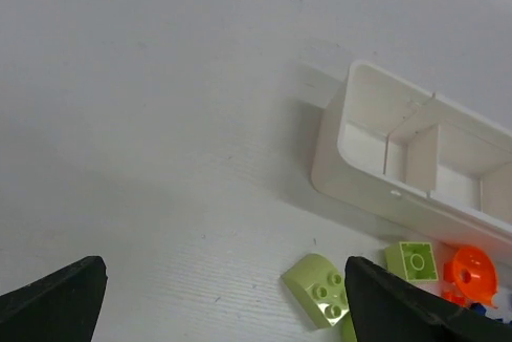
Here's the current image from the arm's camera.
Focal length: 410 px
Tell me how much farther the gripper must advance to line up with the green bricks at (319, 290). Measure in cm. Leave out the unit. 6.2
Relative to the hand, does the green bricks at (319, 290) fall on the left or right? right
